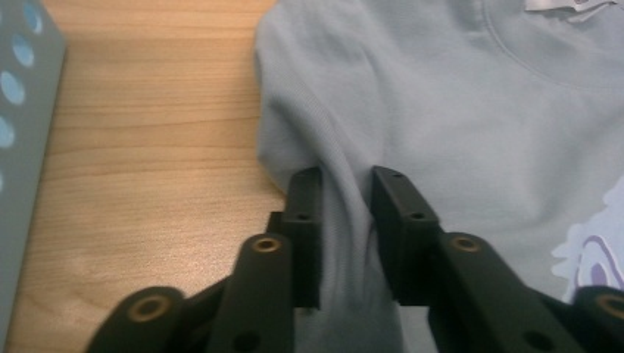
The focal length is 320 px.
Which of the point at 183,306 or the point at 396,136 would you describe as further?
the point at 396,136

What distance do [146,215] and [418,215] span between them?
0.287 feet

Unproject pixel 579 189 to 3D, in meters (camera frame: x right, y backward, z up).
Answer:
(0.100, -0.118, -0.005)

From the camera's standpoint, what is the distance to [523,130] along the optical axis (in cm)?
13.3

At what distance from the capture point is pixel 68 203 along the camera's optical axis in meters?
0.106

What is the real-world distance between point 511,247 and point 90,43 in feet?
0.585

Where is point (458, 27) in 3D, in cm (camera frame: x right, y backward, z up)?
(7.1, -15.4, 7.3)

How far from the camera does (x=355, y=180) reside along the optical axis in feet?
0.320

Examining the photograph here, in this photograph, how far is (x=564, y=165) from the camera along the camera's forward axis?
12.5cm

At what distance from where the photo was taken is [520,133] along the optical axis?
0.132 m

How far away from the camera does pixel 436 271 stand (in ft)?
0.226

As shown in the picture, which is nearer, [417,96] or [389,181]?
[389,181]

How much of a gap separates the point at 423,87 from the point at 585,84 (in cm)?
9.2

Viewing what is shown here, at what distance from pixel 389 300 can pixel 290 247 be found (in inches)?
1.40

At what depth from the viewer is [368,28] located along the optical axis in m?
0.143

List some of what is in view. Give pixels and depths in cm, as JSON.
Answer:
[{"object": "blue basket", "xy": [21, 111], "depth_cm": 9.8}, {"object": "T-shirt", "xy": [458, 124], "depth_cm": 12.6}]

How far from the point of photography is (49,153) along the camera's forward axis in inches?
4.38

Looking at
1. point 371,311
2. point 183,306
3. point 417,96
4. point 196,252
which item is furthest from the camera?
point 417,96
